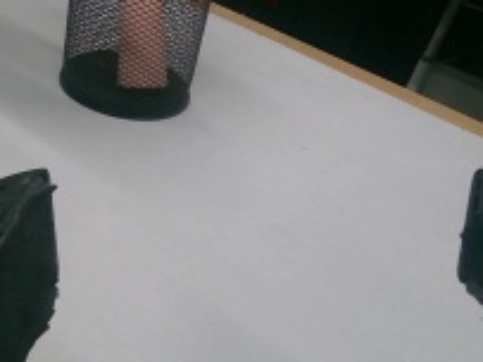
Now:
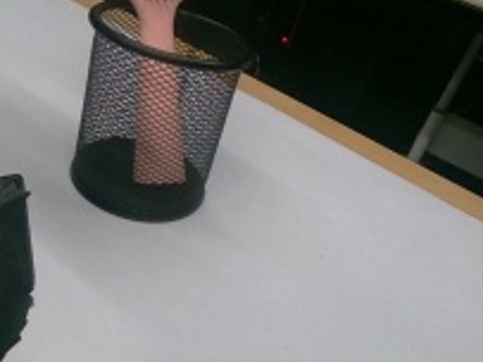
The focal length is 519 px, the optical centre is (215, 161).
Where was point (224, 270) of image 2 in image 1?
[210, 158]
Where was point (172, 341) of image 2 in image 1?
[162, 210]
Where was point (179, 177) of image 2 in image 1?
[163, 80]
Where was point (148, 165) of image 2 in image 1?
[132, 68]
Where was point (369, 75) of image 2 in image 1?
[357, 27]
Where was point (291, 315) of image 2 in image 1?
[274, 193]
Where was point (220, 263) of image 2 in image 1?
[206, 153]
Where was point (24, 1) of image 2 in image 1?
out of view
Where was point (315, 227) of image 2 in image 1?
[297, 127]
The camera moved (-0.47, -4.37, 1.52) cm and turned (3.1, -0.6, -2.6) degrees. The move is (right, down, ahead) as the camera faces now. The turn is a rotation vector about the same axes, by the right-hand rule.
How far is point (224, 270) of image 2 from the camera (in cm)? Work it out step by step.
Same point in image 1: (210, 158)
Lens distortion: small
With the camera's turn undone = (210, 158) rotated by (-3.1, 0.6, 2.6) degrees = (215, 186)
Parallax in y = 186 - 270 = -84 px
Pixels from centre = 186 - 161 = 25 px
Depth = (focal length · move down - pixels from centre · move ahead) / parallax = (519 · (-4.37) - 25 · 1.52) / (-84) = (-2268.03 - 38) / (-84) = -2306.03 / (-84) = 27.5 cm
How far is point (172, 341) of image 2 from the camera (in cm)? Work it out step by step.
Same point in image 1: (162, 210)
Lens distortion: small
With the camera's turn undone = (162, 210) rotated by (-3.1, 0.6, 2.6) degrees = (164, 236)
Parallax in y = 236 - 341 = -105 px
Pixels from centre = 236 - 161 = 75 px
Depth = (focal length · move down - pixels from centre · move ahead) / parallax = (519 · (-4.37) - 75 · 1.52) / (-105) = (-2268.03 - 114) / (-105) = -2382.03 / (-105) = 22.7 cm
